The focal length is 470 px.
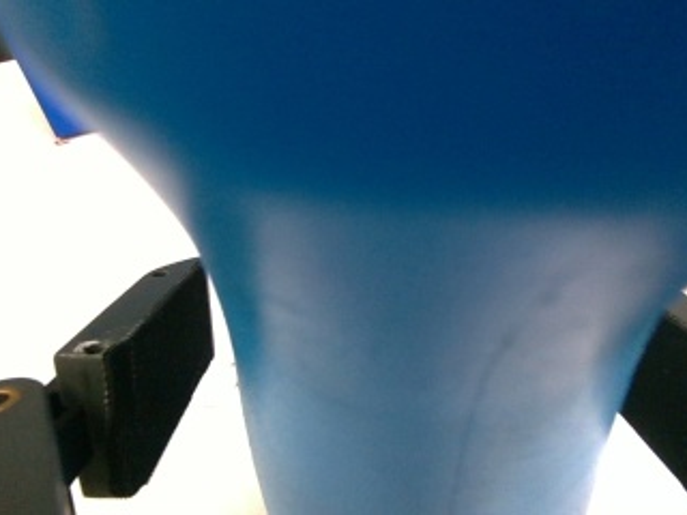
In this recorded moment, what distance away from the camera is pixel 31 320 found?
0.201m

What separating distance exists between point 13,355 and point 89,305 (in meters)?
0.033

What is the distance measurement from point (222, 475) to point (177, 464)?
0.053 ft

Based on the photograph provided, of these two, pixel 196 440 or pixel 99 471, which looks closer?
pixel 99 471

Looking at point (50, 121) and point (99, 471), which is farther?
point (50, 121)

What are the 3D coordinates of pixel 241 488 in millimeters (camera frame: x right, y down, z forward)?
(-31, 71, 143)

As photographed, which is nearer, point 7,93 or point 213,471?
point 213,471

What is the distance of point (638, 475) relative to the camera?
0.138 meters

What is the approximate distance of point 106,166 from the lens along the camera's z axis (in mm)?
295

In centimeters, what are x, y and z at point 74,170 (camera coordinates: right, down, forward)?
(-17.0, -5.5, 29.5)

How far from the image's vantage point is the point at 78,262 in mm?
228

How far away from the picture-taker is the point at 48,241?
242 millimetres

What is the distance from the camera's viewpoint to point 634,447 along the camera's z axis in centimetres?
14.1

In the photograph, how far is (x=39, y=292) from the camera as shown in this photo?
21.4 centimetres

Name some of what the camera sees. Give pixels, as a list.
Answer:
- bottle (408, 267)

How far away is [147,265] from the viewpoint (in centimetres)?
22.2

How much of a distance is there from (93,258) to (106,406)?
7.41 inches

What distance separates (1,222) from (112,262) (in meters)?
0.087
